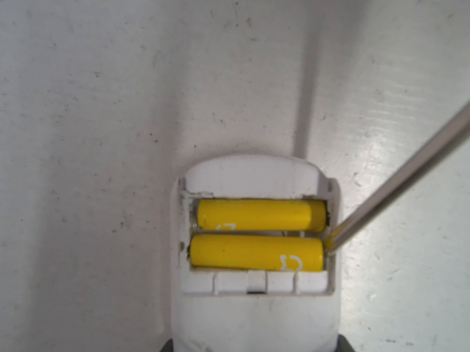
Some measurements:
the yellow battery at [216, 250] observed depth (meters): 0.079
longest side of the yellow battery at [216, 250] (meters): 0.041
